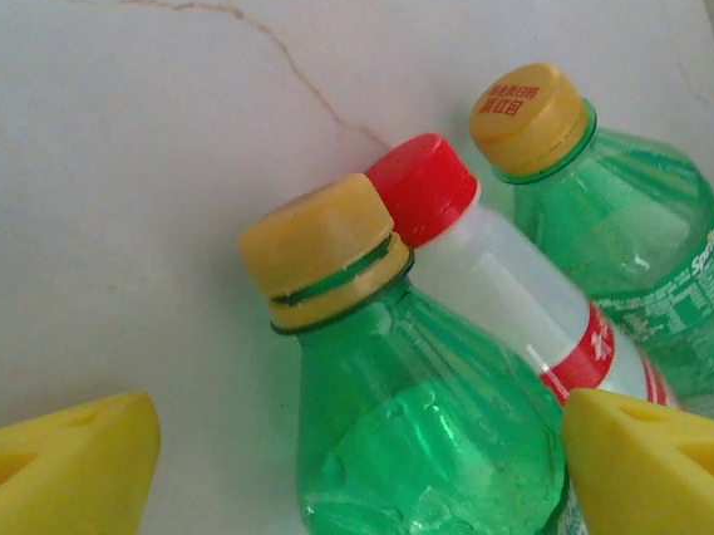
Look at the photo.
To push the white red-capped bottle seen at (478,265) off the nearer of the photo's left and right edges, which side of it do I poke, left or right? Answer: left
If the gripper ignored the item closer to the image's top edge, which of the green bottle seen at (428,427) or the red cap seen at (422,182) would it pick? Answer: the green bottle
